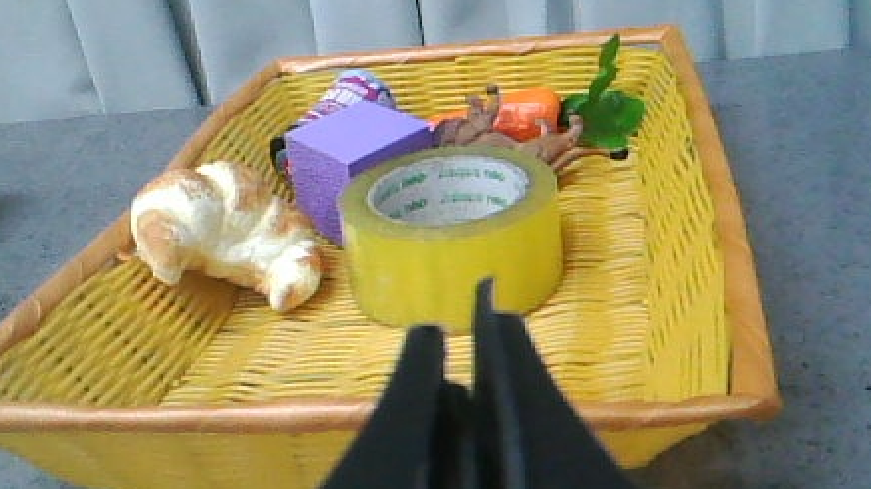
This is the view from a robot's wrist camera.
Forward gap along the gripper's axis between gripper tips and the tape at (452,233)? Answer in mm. 303 millimeters.
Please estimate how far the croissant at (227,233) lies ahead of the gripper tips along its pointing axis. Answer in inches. 13.3 inches.
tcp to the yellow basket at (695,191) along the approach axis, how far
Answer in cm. 30.8 centimeters.
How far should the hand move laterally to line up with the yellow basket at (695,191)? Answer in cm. 10.6 centimeters to the right.
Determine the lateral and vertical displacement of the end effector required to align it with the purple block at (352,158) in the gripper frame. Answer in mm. 57 millimeters to the left, then 126 millimeters down.
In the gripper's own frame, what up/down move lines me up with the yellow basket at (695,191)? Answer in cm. 11.1 centimeters down.
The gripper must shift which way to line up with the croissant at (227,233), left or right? Left.
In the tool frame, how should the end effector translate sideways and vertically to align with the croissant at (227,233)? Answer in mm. 116 millimeters to the left, then 149 millimeters down.
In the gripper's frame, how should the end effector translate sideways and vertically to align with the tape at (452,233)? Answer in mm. 4 millimeters to the left, then 130 millimeters down.
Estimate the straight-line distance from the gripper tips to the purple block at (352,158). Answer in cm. 40.6 centimeters.
